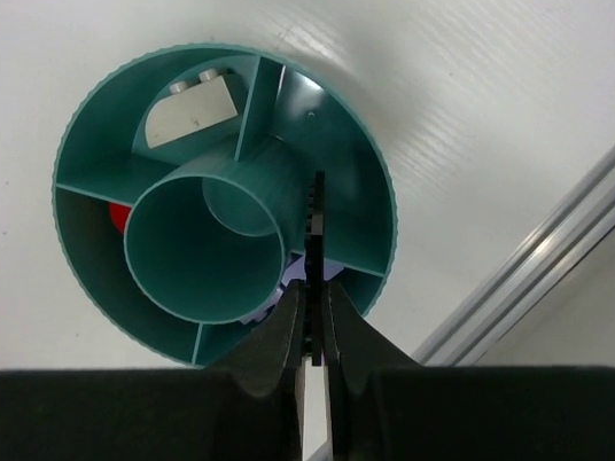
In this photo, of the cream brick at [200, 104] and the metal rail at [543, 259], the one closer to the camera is the cream brick.
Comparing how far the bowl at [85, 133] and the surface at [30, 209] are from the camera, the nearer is the bowl at [85, 133].
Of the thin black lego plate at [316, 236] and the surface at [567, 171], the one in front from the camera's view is the thin black lego plate at [316, 236].
